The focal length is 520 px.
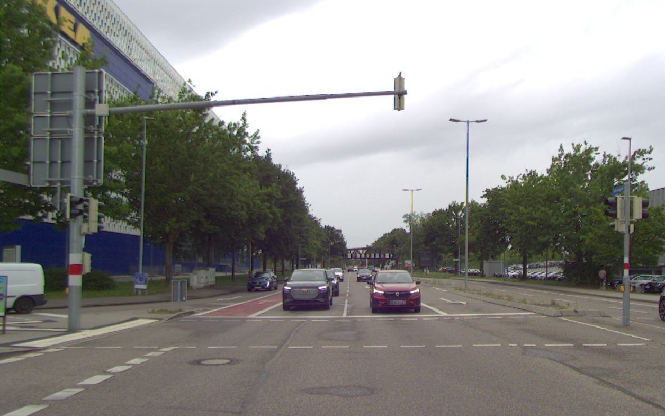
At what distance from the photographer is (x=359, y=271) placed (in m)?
60.6

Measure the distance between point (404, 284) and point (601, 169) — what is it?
1309 inches

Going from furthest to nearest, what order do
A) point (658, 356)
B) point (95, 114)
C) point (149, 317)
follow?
point (149, 317), point (95, 114), point (658, 356)

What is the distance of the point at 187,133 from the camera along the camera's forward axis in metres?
36.8

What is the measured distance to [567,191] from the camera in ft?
148

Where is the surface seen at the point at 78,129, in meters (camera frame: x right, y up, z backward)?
(-6.25, 1.84, -13.48)

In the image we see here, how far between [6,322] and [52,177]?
3.71 metres

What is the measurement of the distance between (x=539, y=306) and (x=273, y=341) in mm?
10198

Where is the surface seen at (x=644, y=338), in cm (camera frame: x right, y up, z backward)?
(627, -250, -995)

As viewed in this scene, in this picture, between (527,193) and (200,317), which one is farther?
(527,193)

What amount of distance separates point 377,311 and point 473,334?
6536 millimetres

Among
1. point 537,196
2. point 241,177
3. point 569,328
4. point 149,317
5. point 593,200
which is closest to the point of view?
point 569,328

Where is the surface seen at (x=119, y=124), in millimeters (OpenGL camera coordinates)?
(-14485, 5380, -37184)

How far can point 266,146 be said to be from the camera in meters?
70.3

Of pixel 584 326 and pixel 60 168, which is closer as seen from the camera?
pixel 584 326

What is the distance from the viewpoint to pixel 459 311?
1633 centimetres

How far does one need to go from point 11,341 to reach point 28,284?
1017 cm

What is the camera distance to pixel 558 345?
30.3 feet

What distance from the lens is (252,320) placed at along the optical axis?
14.3 metres

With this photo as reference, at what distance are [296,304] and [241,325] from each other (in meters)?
7.00

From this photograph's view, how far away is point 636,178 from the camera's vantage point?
37758 millimetres

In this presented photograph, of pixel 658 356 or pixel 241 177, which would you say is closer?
pixel 658 356

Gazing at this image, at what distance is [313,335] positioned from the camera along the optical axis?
11.0m
